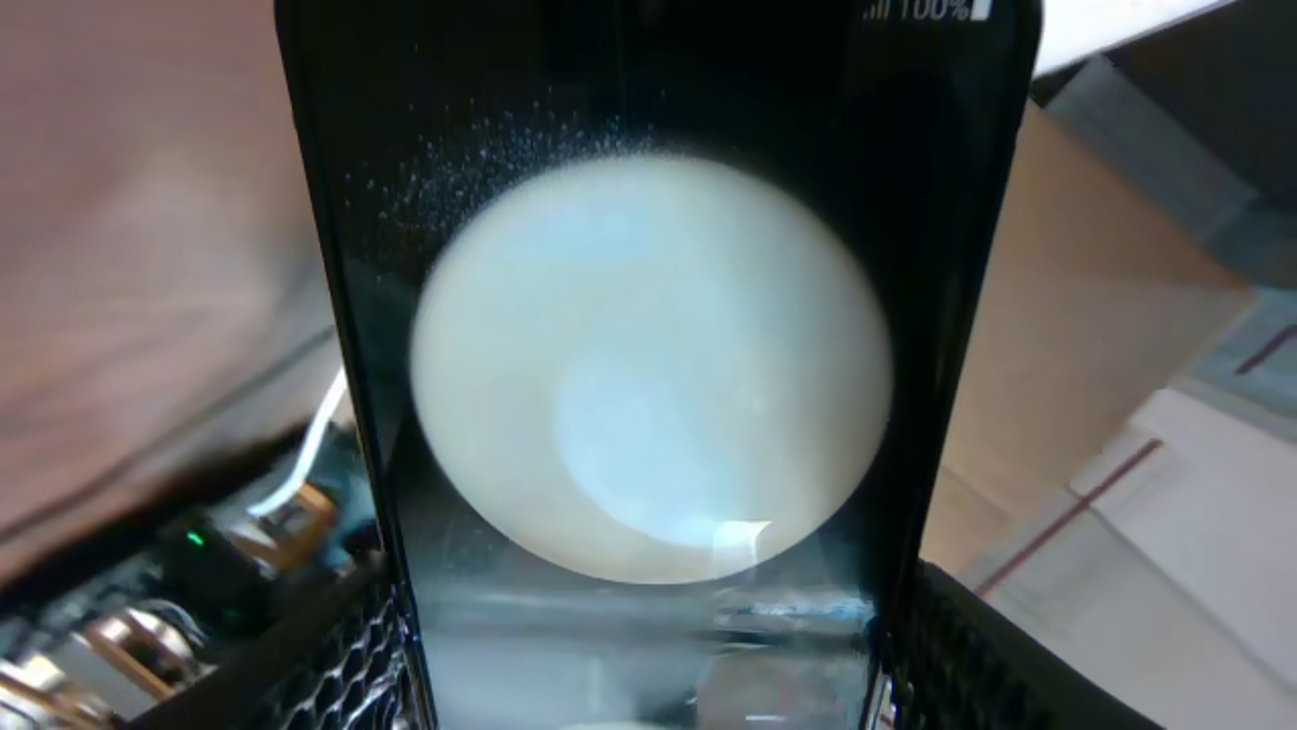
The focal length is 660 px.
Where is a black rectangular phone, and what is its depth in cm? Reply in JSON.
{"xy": [854, 100], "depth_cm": 6.5}
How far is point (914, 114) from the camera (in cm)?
6.5
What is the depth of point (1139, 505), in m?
2.503
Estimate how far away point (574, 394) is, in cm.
7.8
